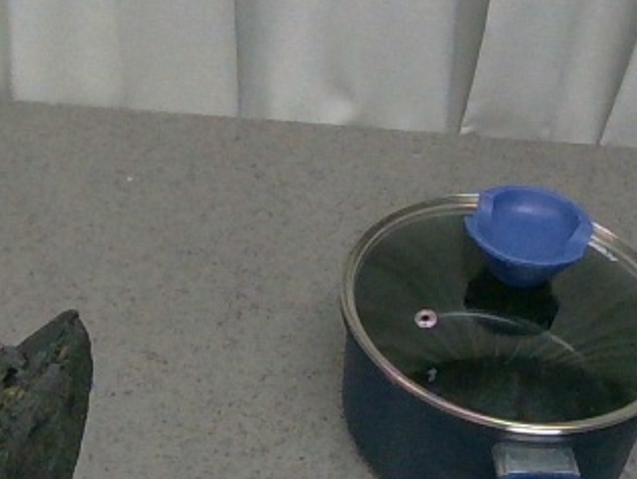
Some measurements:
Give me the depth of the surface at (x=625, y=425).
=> 34.9 cm
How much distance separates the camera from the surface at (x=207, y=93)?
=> 70.7 cm
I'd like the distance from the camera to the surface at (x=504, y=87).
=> 67.3 cm
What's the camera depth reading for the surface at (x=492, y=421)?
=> 33.7 cm
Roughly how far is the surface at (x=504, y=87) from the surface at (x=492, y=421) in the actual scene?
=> 40.3 cm
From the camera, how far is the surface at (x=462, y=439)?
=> 35.1 cm
